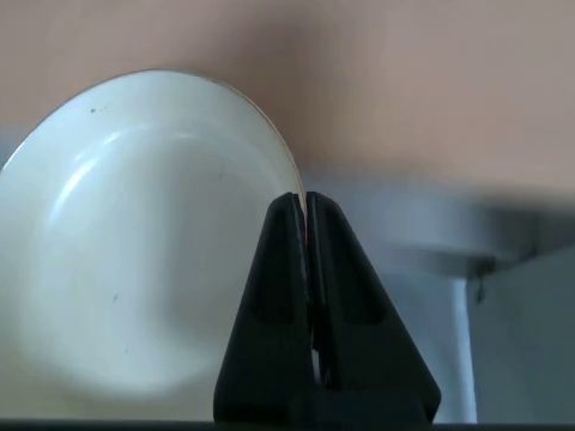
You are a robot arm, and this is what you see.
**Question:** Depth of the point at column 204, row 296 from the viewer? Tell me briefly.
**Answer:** 161 mm.

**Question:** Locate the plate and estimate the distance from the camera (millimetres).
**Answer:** column 132, row 240, 172 mm

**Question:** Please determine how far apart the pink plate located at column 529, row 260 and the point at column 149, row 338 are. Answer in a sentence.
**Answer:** I don't see a pink plate.

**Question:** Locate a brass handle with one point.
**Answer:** This image doesn't seem to have a brass handle in it.

